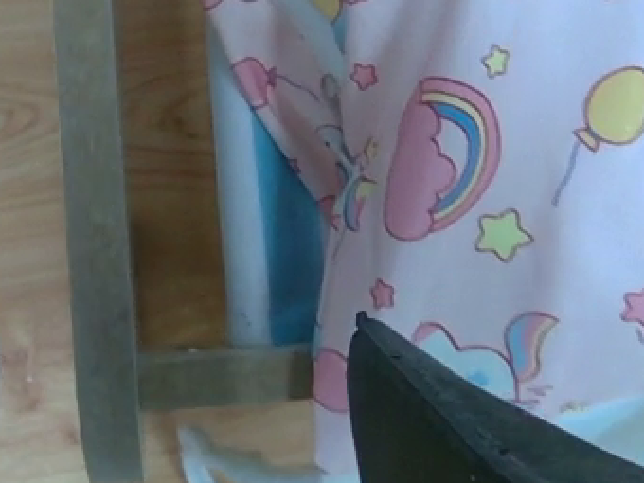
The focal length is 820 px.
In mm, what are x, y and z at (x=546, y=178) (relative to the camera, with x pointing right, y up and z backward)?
(44, 13, -174)

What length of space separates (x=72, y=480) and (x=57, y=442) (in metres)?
0.016

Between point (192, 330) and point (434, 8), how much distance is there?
0.180 metres

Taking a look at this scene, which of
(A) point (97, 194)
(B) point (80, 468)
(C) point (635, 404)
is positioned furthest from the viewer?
(B) point (80, 468)

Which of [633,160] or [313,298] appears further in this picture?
[313,298]

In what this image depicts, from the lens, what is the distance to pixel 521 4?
169 millimetres

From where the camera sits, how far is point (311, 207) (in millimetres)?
220

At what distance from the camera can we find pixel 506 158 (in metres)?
0.173

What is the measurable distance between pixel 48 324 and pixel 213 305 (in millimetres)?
64

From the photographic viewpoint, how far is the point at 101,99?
0.167 m

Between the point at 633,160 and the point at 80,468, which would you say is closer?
the point at 633,160

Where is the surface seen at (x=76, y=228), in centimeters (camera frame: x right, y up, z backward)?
(-5.2, 0.3, -16.9)

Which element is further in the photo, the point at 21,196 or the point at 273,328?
the point at 21,196

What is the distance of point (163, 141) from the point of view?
1.036 feet

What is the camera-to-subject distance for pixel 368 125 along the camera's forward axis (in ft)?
0.602

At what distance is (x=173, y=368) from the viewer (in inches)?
7.65

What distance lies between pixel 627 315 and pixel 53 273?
0.206 metres

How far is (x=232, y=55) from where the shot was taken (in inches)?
8.18

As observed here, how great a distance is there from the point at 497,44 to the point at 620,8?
0.025 metres

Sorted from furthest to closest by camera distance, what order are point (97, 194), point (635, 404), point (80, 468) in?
point (80, 468) → point (635, 404) → point (97, 194)

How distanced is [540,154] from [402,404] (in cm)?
7.7

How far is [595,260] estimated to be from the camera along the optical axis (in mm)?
176

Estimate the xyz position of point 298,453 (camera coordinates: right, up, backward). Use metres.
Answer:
(-0.010, -0.082, -0.318)
